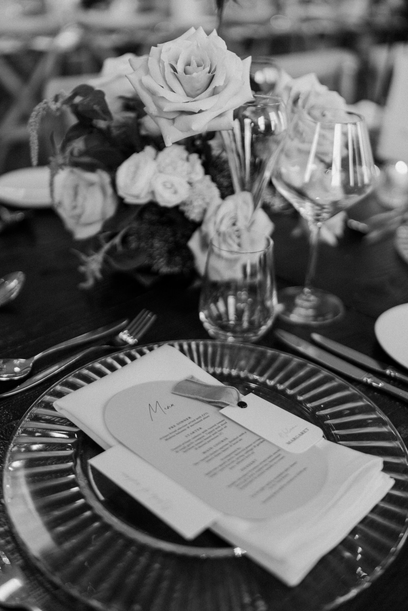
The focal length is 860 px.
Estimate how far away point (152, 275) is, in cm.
98.1
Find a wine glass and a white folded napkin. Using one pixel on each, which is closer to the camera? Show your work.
Wine glass: at (322, 191), depth ≈ 88.8 cm
White folded napkin: at (262, 536), depth ≈ 59.7 cm
Compare the depths: 59.7 < 88.8
Answer: white folded napkin
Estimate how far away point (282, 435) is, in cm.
68.2
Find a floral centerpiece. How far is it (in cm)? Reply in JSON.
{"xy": [156, 157], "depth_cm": 90.5}
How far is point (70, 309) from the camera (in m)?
0.93
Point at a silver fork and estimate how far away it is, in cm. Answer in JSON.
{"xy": [135, 329], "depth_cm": 88.1}
